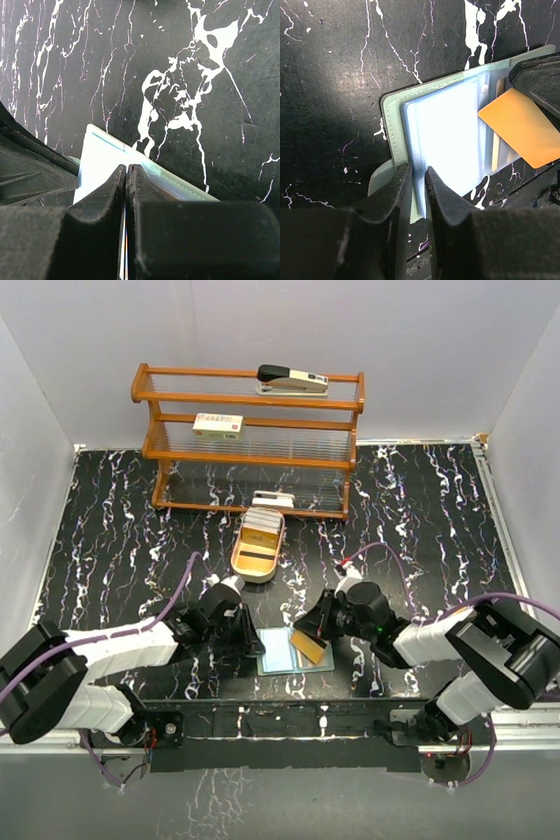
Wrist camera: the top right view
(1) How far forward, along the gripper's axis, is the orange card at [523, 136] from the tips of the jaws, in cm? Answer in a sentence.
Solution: Depth-wise, along the approach, the orange card at [523, 136] lies in front of the fingers by 3.7 cm.
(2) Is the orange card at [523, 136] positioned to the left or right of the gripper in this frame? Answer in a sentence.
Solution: Compared with the jaws, the orange card at [523, 136] is off to the right.
